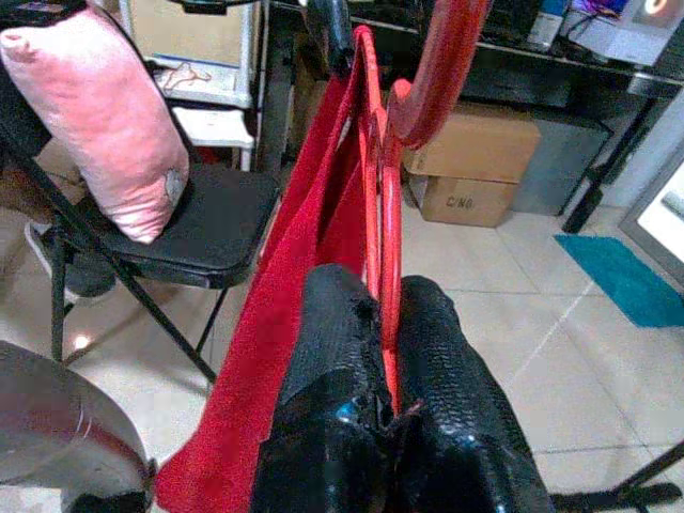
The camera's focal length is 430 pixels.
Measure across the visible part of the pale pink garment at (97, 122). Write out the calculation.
Physical span ~ 19.8 cm
Opposite edges: (64, 145), (153, 84)
Span in pixels = sqrt((153 - 64)**2 + (145 - 84)**2) = 108 px
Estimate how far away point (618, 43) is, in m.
1.33
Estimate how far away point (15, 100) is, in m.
0.68
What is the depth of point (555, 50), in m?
1.40
